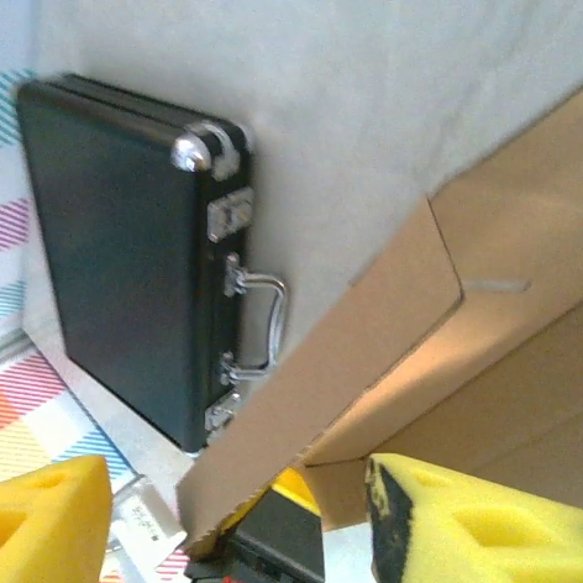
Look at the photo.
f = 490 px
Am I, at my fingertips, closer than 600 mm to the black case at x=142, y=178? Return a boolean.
true
